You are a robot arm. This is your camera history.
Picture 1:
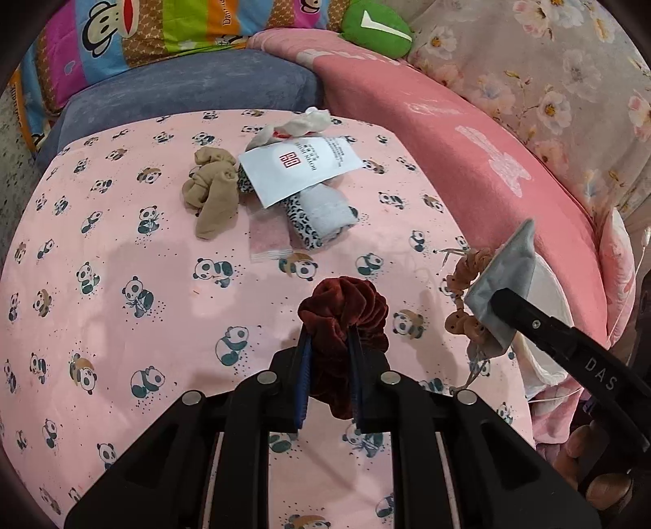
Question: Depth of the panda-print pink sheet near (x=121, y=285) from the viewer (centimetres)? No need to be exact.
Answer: 16 centimeters

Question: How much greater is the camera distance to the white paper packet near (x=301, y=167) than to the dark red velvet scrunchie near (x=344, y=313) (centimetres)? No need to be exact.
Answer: 10 centimeters

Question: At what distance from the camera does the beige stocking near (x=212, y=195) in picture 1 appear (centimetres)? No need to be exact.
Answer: 18 centimeters

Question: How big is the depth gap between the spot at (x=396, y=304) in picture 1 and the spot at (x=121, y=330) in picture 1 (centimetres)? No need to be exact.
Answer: 8 centimeters

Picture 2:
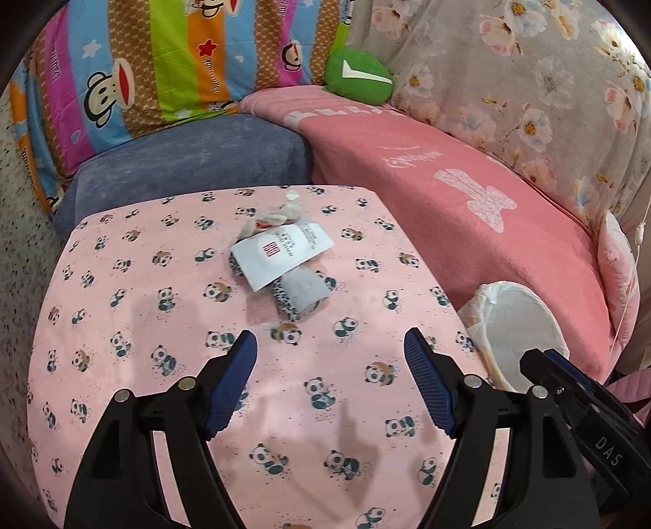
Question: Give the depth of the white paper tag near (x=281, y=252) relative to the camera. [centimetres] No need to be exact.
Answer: 28 centimeters

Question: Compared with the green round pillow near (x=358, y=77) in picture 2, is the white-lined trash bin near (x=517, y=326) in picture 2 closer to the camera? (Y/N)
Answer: Y

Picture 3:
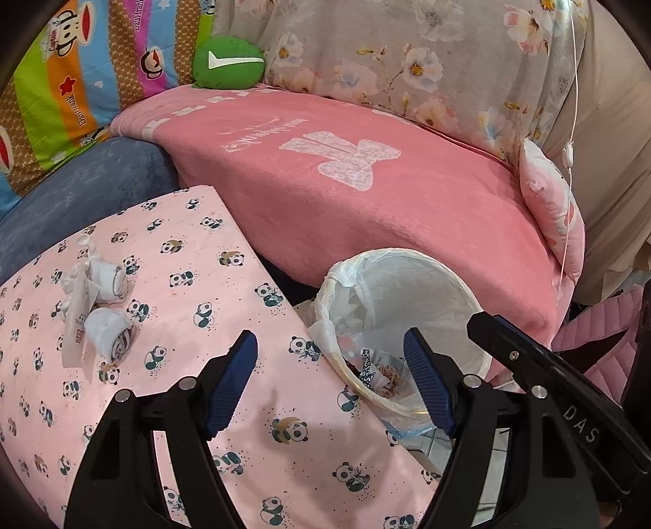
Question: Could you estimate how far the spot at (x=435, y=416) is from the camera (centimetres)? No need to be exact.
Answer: 7 centimeters

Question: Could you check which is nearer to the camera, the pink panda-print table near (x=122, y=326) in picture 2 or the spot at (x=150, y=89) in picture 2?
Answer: the pink panda-print table near (x=122, y=326) in picture 2

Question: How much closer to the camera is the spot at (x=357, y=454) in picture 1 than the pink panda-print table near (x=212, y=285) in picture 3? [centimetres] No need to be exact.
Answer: 13 centimeters

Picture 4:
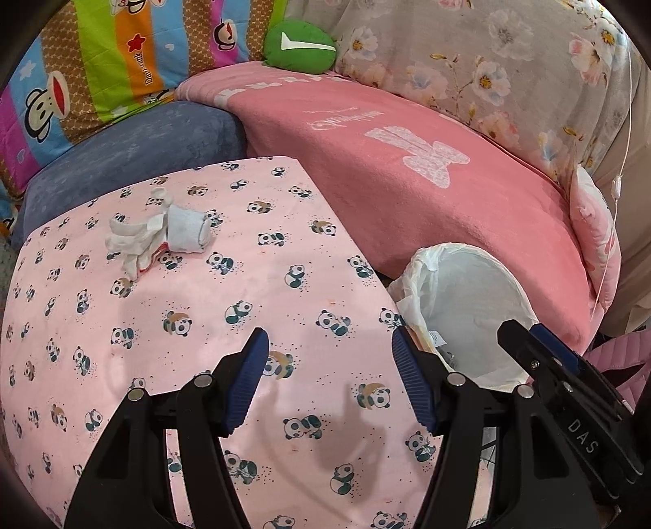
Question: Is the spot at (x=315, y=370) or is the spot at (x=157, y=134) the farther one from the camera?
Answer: the spot at (x=157, y=134)

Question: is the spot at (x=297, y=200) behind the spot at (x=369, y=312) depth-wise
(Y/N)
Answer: Y

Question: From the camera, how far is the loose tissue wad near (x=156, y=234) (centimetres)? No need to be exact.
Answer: 24 centimeters

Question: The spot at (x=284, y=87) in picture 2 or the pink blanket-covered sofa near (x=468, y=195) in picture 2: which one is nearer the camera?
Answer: the pink blanket-covered sofa near (x=468, y=195) in picture 2

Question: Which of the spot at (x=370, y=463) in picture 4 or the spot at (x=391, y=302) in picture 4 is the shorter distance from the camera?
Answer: the spot at (x=370, y=463) in picture 4

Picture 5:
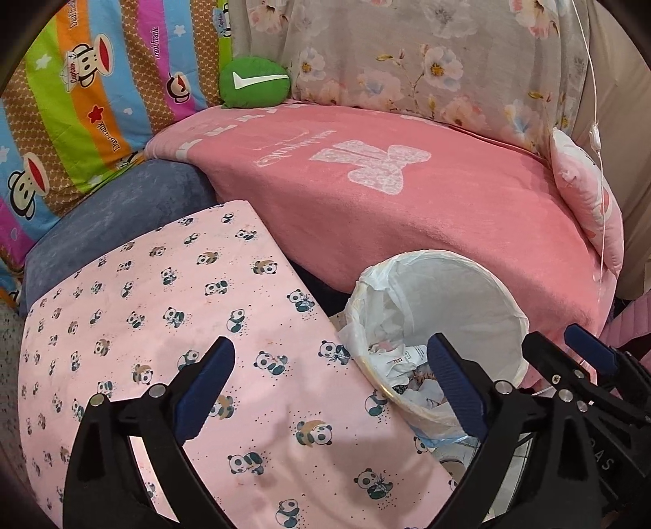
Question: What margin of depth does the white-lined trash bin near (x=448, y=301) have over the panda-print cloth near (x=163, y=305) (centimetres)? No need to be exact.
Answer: 10 centimeters

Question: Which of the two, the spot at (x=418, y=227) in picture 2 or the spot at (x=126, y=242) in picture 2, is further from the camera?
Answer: the spot at (x=418, y=227) in picture 2

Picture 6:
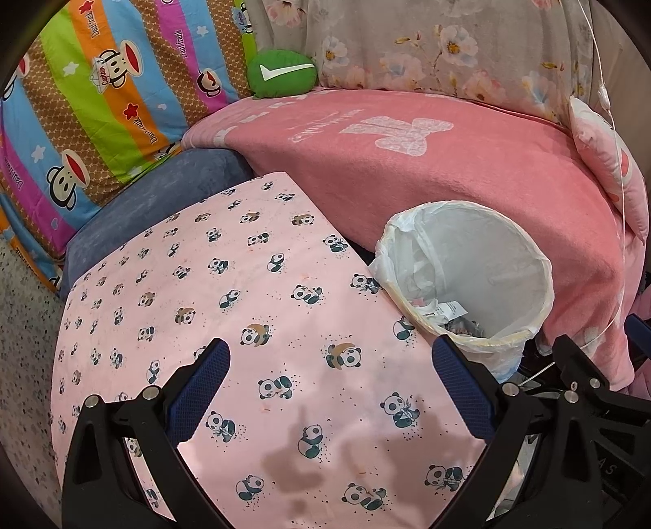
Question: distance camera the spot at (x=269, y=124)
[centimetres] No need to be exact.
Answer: 65 centimeters

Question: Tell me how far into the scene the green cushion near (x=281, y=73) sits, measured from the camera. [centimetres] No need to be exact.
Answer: 92 centimeters

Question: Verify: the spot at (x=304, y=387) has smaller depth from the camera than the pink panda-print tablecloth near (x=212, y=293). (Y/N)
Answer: Y

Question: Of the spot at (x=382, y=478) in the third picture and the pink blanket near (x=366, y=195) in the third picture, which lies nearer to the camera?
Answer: the spot at (x=382, y=478) in the third picture

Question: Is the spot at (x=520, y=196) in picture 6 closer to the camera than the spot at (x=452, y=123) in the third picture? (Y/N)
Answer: Y

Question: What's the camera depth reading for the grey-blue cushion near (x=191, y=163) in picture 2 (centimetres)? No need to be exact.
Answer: 51 centimeters

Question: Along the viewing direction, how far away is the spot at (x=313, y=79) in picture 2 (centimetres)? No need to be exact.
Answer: 94 centimeters

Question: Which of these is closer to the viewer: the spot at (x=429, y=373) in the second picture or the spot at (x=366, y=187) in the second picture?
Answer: the spot at (x=429, y=373) in the second picture

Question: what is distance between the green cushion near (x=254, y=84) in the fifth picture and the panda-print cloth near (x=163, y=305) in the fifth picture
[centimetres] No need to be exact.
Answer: 107 centimeters

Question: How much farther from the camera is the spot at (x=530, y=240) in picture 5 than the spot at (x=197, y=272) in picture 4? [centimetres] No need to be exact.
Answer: 8 centimeters

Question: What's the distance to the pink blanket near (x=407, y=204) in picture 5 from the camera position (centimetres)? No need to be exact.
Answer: 39 centimeters

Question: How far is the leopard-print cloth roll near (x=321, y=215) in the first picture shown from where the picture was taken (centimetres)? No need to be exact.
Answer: 21 centimeters

